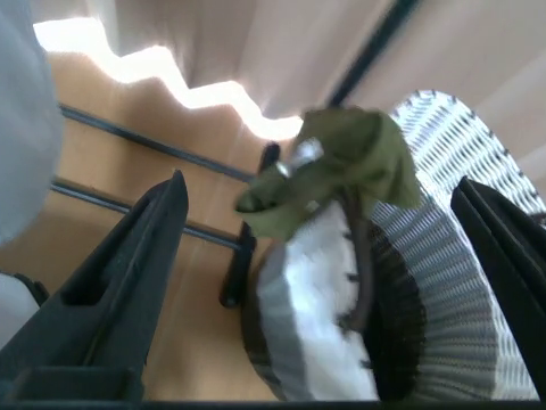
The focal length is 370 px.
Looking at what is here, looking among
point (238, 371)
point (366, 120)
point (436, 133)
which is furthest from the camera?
point (238, 371)

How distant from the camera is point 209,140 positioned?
811 mm

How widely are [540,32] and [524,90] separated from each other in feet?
0.415

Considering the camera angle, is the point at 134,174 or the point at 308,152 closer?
the point at 308,152

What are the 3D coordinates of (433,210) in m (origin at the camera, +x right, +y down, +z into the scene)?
(0.261, 0.008, 0.584)

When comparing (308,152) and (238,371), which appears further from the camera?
(238,371)

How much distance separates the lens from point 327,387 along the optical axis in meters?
0.375

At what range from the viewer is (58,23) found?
0.780 m

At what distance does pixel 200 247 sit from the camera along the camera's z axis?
762mm

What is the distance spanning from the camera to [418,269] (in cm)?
67.6

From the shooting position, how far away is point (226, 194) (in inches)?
31.74

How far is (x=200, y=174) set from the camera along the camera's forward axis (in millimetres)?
798

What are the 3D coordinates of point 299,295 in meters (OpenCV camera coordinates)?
(0.031, 0.104, 0.424)

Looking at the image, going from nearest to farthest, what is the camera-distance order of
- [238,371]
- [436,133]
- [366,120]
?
[366,120] → [436,133] → [238,371]

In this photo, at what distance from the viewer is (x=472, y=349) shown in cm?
55.4

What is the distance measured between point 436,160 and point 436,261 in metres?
0.205

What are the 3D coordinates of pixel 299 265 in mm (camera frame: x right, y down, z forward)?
(31, 70, 422)

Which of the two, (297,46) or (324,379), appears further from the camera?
(297,46)

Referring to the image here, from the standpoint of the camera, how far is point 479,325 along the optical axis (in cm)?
55.1

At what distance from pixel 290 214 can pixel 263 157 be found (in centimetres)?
45.0

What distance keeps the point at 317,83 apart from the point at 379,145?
45.9cm

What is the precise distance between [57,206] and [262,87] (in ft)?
1.514

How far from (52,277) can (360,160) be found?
58.6 cm
